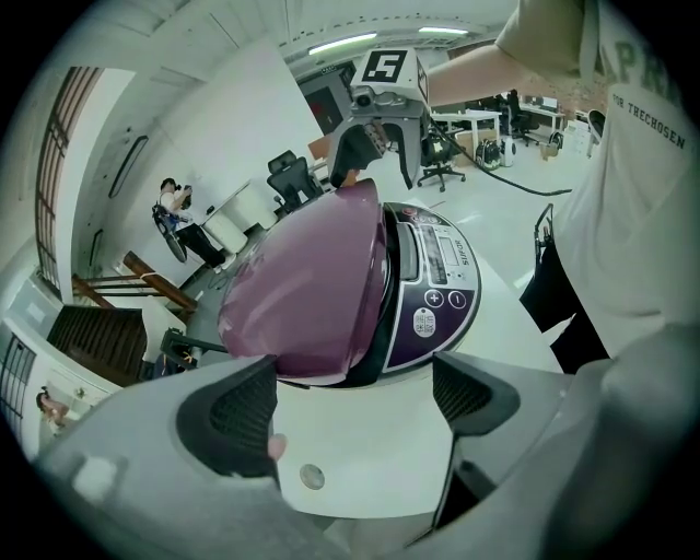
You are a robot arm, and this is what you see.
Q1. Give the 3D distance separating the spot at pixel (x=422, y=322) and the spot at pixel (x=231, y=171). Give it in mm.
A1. 3069 millimetres.

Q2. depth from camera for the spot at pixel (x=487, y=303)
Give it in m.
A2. 0.283 metres.

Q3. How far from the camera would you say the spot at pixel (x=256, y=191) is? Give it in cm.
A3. 206.0 centimetres.

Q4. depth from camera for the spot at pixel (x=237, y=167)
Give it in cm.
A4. 192.2 centimetres.

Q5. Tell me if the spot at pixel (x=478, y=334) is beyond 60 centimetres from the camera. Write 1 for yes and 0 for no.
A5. 0

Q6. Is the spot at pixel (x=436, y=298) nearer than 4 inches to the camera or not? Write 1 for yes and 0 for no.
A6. 0

